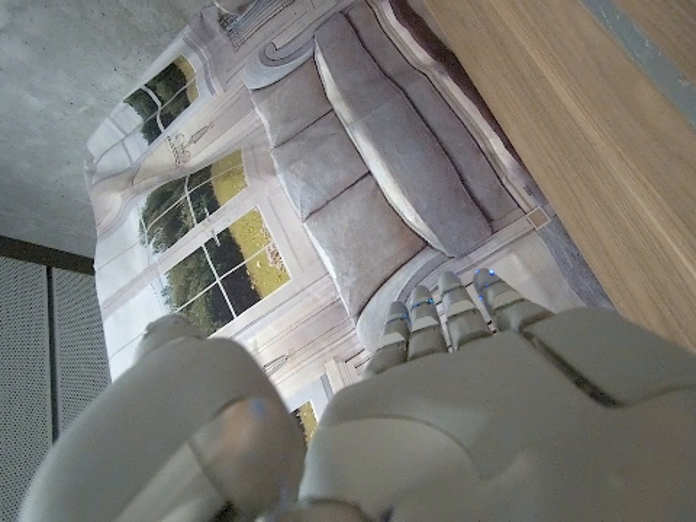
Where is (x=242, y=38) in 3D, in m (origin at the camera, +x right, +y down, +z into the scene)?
(-0.241, -0.479, 0.810)

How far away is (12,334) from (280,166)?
1211 millimetres

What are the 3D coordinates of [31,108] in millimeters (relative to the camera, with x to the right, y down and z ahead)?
(-863, -383, 1001)

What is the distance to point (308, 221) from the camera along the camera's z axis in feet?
1.926

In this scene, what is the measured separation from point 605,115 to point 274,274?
1.653ft

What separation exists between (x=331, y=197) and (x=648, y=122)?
43.5 centimetres

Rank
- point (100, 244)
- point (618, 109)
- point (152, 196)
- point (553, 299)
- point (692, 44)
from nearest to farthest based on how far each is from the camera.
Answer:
point (692, 44), point (618, 109), point (553, 299), point (152, 196), point (100, 244)

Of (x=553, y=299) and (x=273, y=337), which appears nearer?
(x=553, y=299)

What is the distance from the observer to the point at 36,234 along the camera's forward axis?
4.451ft

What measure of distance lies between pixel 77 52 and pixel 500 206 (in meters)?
1.108

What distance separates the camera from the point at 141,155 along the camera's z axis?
0.882 meters

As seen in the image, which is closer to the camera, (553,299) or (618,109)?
(618,109)

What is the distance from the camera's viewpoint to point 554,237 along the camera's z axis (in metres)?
0.438

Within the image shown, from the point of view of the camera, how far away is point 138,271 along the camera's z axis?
701 mm

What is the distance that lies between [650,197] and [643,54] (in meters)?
0.108

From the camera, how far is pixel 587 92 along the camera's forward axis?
27.9 cm

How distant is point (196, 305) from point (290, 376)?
0.774ft

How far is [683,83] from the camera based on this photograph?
0.189m

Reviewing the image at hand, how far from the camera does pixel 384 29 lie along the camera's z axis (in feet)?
2.220

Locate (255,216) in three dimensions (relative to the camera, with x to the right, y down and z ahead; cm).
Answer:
(-16.7, -7.4, 62.2)

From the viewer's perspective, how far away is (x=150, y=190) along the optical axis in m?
0.763

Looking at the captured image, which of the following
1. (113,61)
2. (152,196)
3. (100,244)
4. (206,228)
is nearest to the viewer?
(206,228)
